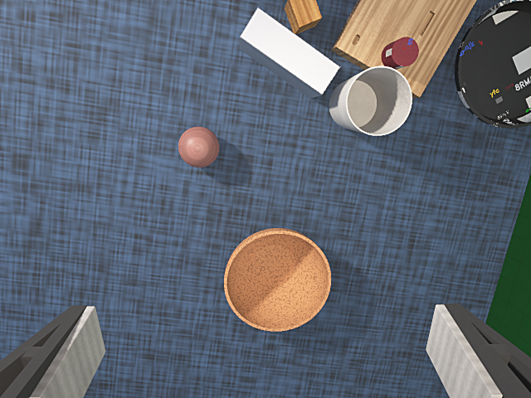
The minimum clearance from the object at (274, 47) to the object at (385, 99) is 1.4 cm.
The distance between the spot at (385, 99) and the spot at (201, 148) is 19.8 cm.
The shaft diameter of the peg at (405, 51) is 2.7 cm.
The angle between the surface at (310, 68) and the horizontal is 0 deg.
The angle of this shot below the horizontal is 77 deg.
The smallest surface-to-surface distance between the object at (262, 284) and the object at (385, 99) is 12.0 cm.
